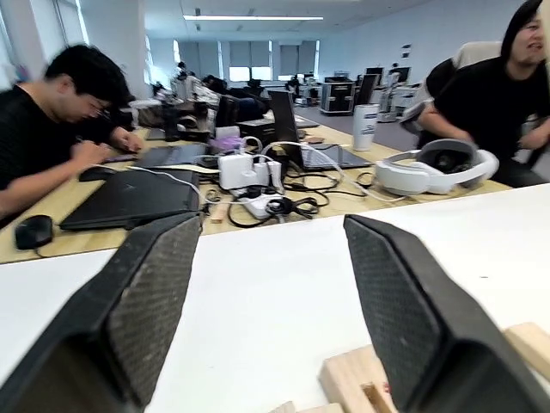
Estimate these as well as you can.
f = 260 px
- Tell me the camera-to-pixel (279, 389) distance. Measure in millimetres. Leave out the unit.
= 253
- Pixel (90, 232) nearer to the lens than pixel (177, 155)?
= Yes.
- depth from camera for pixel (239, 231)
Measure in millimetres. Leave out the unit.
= 518
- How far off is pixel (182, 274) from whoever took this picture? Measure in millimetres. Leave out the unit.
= 83
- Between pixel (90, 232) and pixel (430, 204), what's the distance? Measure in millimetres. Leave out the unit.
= 738
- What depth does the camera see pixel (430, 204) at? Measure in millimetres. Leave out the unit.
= 593
